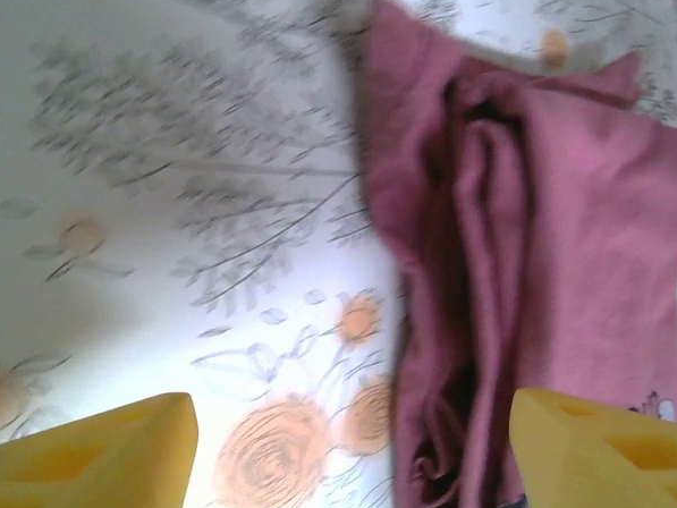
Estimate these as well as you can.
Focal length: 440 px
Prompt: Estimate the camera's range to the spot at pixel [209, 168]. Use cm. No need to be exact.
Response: Around 13 centimetres

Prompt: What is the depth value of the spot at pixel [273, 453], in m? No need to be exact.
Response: Around 0.14 metres

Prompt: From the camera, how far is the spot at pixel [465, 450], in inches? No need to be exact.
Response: Around 5 inches

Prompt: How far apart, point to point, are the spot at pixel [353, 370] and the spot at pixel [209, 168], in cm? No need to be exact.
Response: Around 8 centimetres

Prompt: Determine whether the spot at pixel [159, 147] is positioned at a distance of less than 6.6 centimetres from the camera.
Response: Nope

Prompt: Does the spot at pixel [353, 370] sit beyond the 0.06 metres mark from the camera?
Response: Yep

